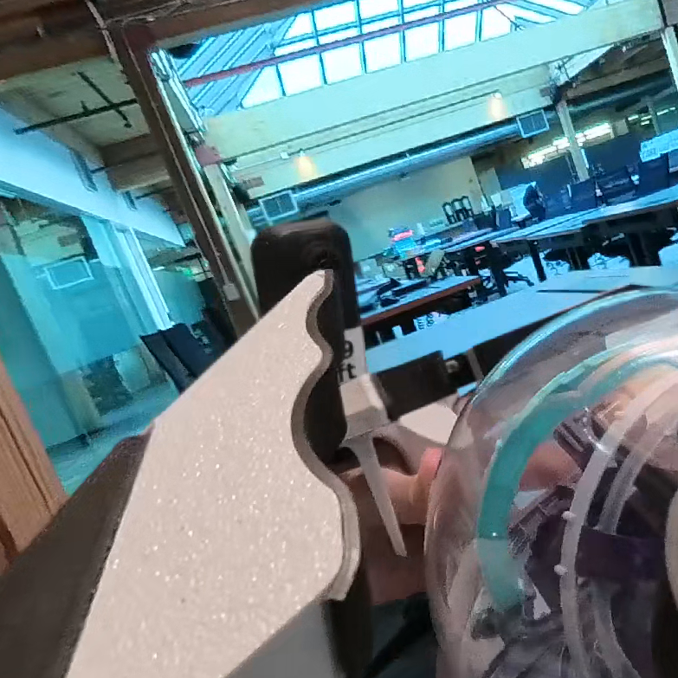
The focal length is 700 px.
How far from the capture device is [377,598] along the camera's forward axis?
0.310 metres

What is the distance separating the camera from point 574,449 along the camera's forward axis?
0.535 ft

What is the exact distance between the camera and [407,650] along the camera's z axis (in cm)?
46.6

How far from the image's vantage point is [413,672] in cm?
44.3

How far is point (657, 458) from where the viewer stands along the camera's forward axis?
0.149 meters

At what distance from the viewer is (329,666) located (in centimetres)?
7.5

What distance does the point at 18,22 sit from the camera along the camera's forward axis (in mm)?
5350
